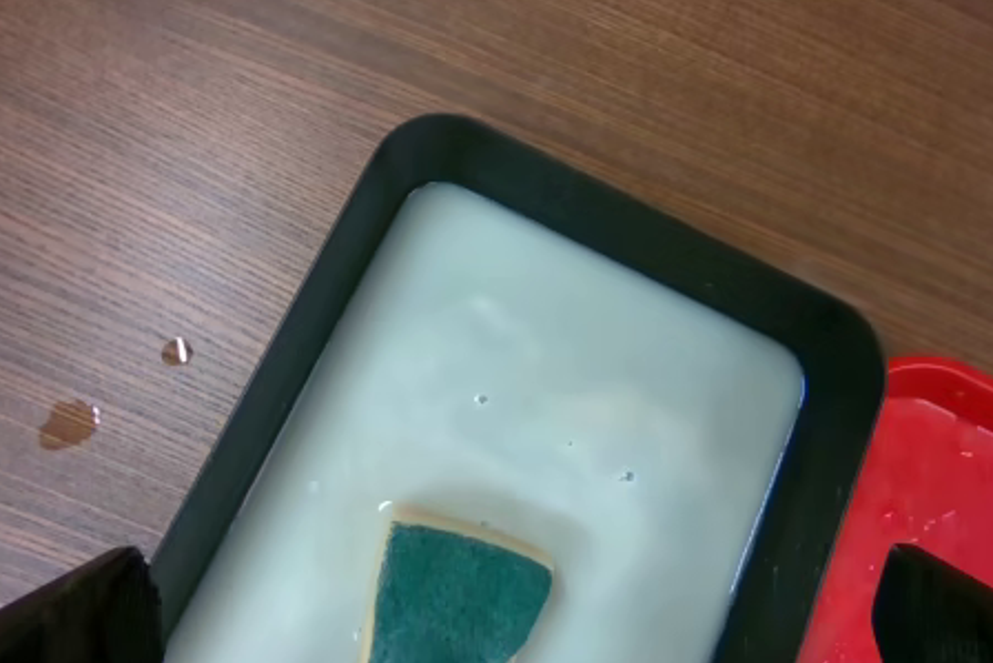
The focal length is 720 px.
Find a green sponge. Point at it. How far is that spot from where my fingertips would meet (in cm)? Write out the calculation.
Where the fingertips would meet: at (510, 586), depth ≈ 9.5 cm
Green sponge: at (464, 582), depth ≈ 24.7 cm
Forward = object depth - fingertip depth = 24.7 - 9.5 = 15.2 cm
Right of the fingertips ≈ -1.7 cm
Down from the fingertips ≈ 5.2 cm
Straight-line distance = sqrt(forward^2 + right^2 + down^2) = sqrt(15.2^2 + (-1.7)^2 + 5.2^2) = 16.2 cm
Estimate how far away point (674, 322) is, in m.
0.28
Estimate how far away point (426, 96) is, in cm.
28.6
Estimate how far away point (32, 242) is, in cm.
25.4
